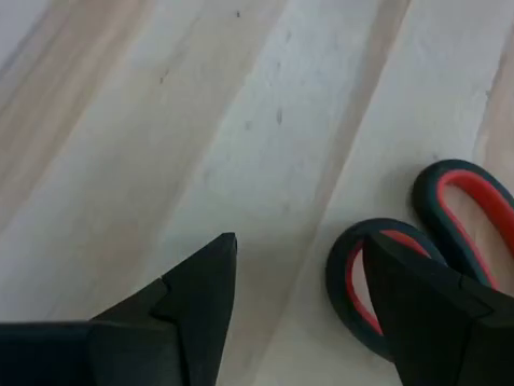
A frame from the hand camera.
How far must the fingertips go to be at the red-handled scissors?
~4.9 centimetres
